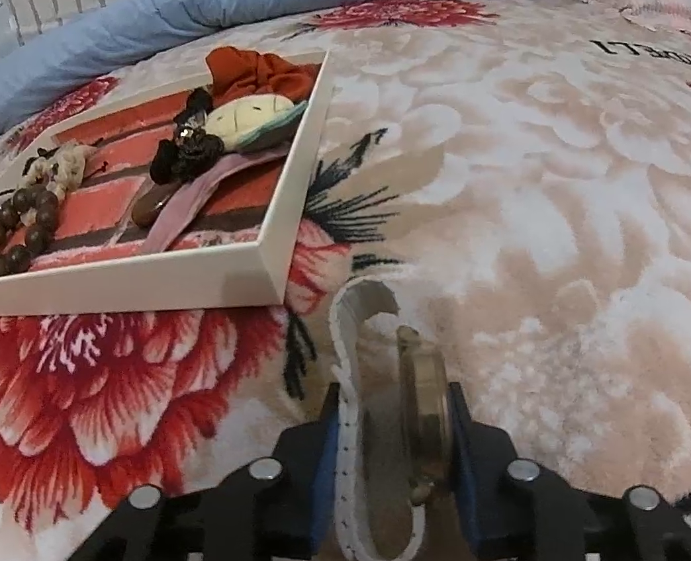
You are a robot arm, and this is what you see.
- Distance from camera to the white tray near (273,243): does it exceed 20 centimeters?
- No.
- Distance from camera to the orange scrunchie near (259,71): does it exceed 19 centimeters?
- Yes.
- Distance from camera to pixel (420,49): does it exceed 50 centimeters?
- No.
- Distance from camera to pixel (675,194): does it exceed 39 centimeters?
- No.
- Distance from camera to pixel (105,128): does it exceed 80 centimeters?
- No.
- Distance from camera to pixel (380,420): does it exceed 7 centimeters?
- Yes.
